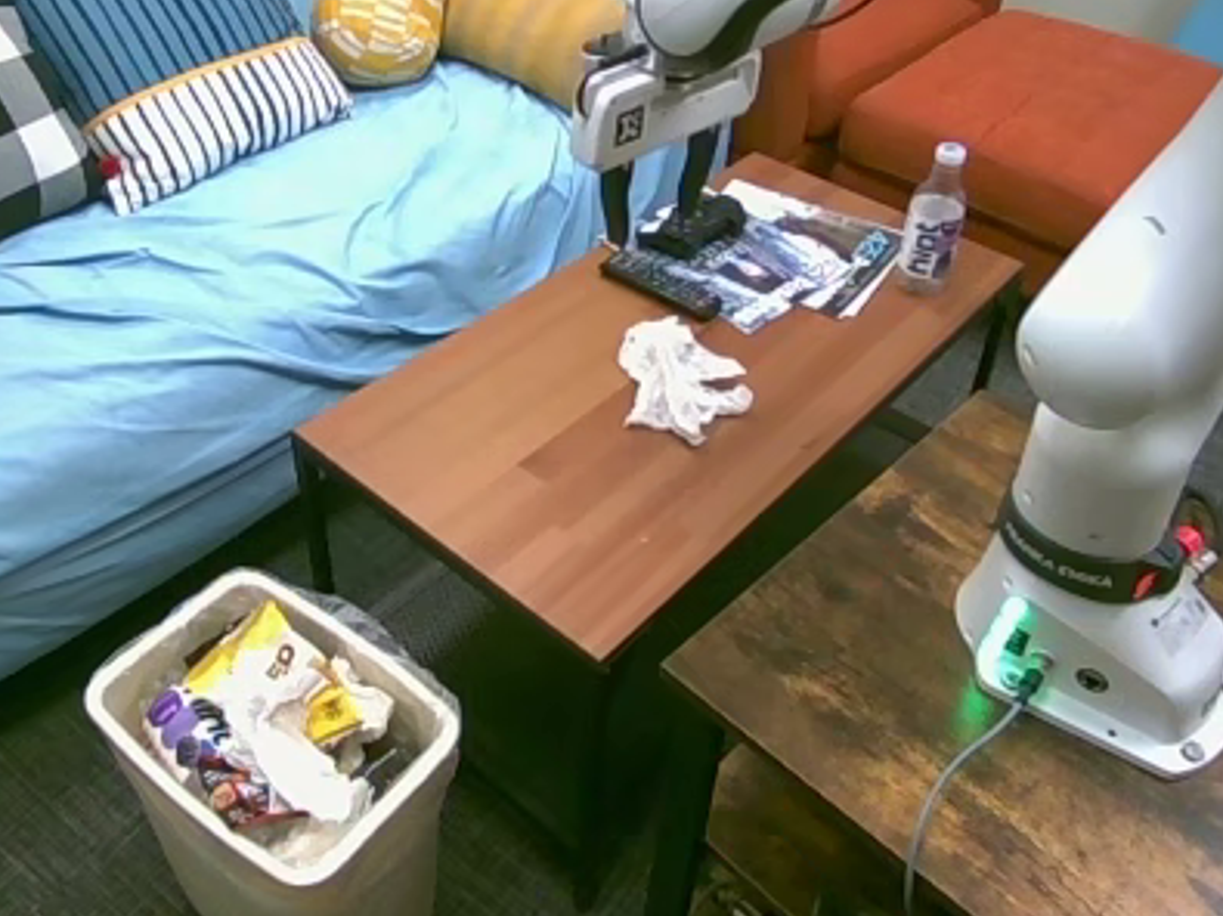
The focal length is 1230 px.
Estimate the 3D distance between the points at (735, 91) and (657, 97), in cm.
9.9
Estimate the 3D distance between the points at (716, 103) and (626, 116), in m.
0.111
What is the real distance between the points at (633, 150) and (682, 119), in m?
0.059
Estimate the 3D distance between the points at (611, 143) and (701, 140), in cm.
12.7
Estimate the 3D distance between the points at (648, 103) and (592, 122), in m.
0.059
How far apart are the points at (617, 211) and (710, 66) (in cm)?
24.2
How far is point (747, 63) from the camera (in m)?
1.082
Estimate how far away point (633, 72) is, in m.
1.013
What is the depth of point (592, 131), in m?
1.001
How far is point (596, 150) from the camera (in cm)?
100.8
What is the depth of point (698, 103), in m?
1.067
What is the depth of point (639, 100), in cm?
101.3
